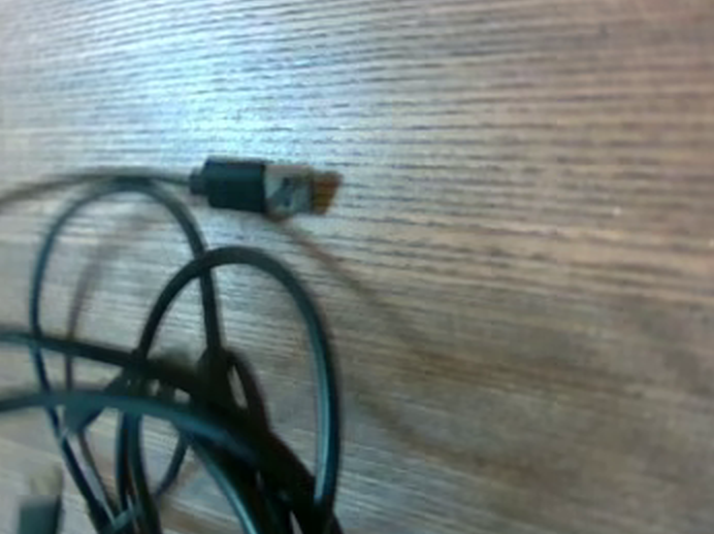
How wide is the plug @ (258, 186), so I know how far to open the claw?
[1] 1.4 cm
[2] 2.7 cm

1

